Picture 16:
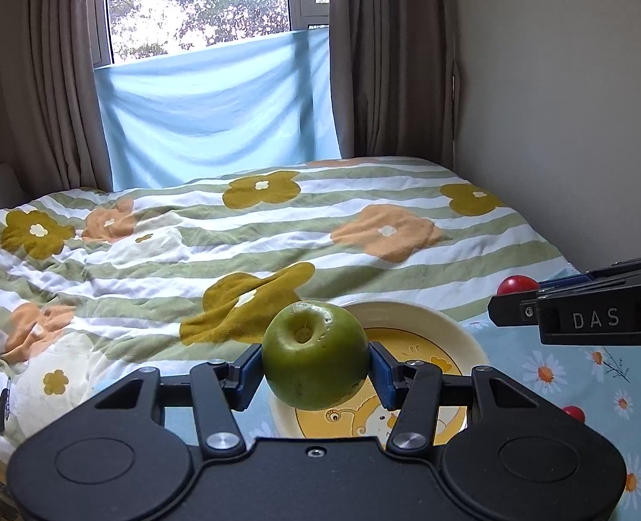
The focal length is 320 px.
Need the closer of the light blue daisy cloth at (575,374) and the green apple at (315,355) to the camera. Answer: The green apple sits closer.
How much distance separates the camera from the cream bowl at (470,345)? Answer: The camera is 272 millimetres from the cream bowl at (470,345).
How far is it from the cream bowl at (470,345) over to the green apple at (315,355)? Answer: It comes to 216 millimetres.
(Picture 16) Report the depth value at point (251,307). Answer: Close to 601 millimetres.
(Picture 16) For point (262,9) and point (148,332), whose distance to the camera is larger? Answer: That would be point (262,9).
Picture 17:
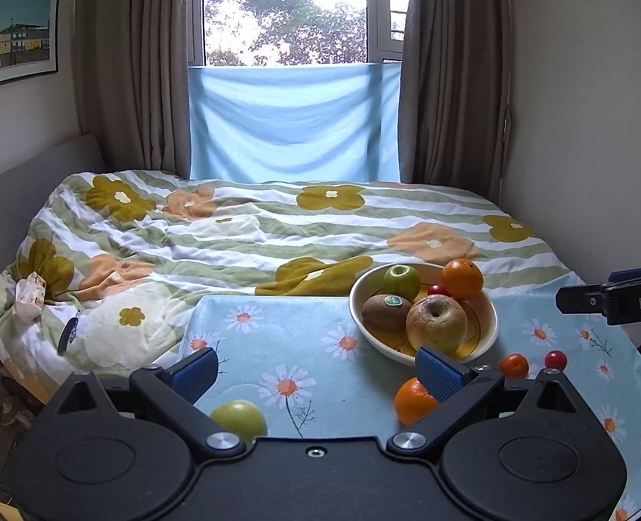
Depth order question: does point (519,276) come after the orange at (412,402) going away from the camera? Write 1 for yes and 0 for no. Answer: 1
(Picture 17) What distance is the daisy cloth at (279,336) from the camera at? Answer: It's 387 millimetres away.
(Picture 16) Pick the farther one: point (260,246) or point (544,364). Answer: Point (260,246) lies farther out.
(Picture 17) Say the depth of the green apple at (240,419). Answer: Close to 237 millimetres.
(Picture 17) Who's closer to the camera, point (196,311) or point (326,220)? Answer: Point (196,311).
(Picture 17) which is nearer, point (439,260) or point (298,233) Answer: That's point (439,260).
